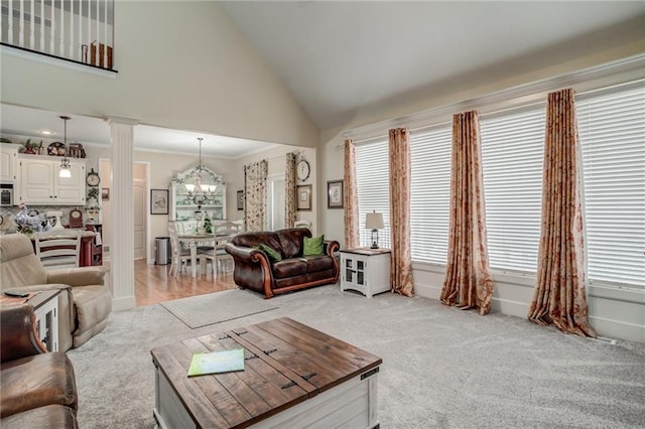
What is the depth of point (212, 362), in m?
1.711
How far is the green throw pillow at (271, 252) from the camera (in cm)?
488.3
